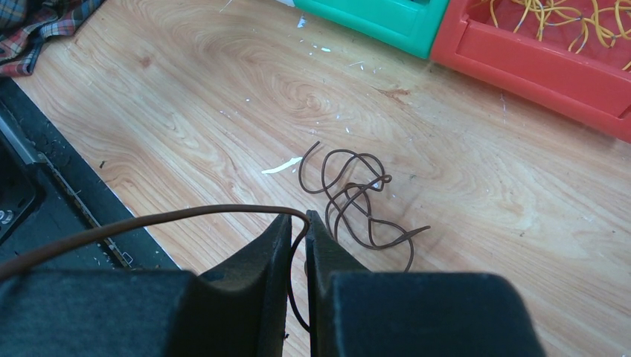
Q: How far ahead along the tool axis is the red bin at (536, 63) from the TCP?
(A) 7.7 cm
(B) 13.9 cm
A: (A)
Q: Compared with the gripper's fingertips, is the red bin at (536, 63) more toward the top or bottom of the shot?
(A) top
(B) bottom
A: (A)
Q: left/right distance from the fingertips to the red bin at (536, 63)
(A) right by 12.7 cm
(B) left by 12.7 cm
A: (A)
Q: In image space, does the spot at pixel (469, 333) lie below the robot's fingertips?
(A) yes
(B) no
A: (A)
